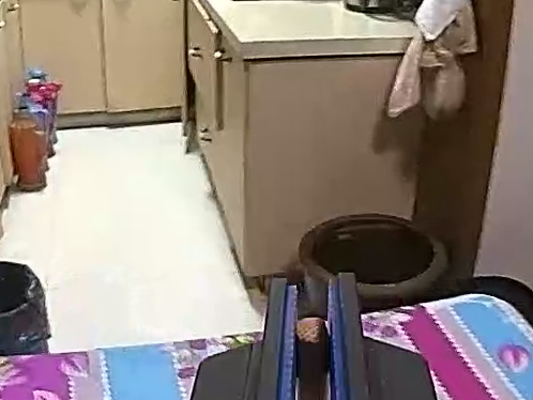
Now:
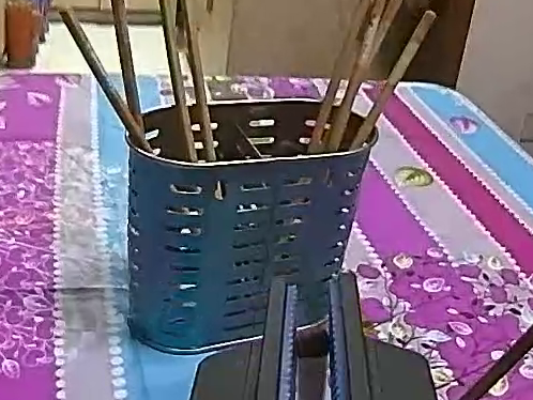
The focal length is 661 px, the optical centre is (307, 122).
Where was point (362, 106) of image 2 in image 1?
hidden
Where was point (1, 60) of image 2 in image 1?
[11, 189]
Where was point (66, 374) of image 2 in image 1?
out of view
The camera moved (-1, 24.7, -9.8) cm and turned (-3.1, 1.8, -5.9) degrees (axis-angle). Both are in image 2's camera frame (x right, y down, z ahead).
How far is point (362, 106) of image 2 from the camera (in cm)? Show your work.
Match in image 1: hidden, so can't triangulate
Depth ~ 81.1 cm
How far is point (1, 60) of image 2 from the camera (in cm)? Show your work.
Match in image 1: (11, 189)
Lens distortion: too large to triangulate
Depth ~ 254.6 cm
